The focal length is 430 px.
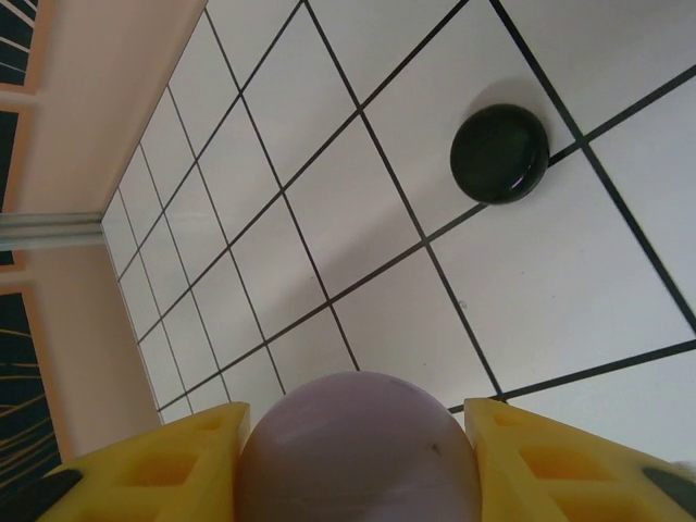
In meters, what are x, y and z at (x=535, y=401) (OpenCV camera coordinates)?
(0.101, 0.073, 0.230)

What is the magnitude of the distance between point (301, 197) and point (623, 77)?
219 mm

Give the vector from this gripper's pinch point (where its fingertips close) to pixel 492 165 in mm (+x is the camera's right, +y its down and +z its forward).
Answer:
(69, -84, 118)

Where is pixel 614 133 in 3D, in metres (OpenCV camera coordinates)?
(0.119, -0.059, 0.190)

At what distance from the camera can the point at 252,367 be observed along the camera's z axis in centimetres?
41.5

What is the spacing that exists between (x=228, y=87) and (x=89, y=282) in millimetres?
457

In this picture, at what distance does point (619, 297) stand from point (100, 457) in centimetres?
21.0

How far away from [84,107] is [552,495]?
0.589 meters

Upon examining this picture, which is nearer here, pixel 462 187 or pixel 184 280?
pixel 462 187

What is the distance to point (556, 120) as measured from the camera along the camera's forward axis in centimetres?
20.5

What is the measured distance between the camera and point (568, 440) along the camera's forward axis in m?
0.070

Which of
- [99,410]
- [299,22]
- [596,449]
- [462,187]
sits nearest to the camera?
[596,449]

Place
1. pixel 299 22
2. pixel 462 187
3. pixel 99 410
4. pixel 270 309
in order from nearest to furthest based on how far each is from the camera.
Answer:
pixel 462 187 → pixel 299 22 → pixel 270 309 → pixel 99 410

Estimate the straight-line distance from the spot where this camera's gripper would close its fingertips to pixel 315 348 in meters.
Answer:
0.259

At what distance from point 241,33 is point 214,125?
3.43 inches

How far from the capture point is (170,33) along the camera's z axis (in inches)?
17.26

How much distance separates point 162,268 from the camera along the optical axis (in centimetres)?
52.5

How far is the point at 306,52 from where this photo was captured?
314 mm

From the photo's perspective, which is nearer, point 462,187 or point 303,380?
point 462,187

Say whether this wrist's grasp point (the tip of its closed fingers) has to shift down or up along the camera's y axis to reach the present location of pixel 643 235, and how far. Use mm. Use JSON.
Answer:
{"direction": "up", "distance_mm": 48}

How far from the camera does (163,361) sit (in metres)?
0.561

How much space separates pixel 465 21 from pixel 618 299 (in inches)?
6.41

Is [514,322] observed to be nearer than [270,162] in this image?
Yes

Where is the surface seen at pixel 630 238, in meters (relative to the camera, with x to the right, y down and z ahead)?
(0.127, -0.012, 0.191)

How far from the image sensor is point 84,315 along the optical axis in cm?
64.8

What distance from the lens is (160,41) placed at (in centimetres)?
44.8

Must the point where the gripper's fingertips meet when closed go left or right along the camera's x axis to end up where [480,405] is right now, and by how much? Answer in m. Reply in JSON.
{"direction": "right", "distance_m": 0.025}
